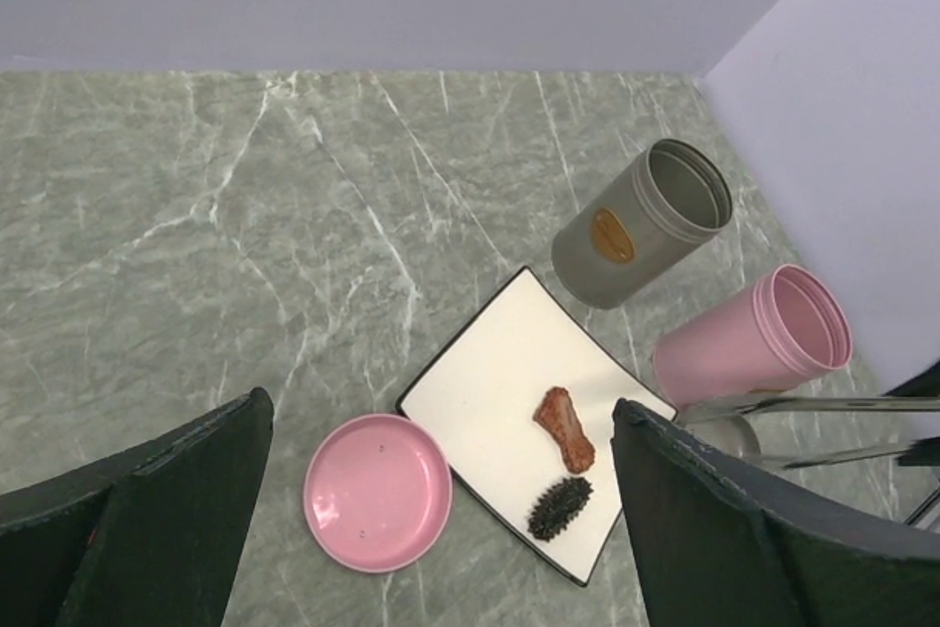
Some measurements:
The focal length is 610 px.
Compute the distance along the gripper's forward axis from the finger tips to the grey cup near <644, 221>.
13.7 in

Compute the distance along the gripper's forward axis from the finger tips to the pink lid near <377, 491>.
4.7 in

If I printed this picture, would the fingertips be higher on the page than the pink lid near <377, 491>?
Yes

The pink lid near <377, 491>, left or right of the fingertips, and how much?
Left: 2.4 in

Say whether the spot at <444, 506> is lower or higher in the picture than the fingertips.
Lower

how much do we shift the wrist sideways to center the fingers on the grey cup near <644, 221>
Right: 6.4 in

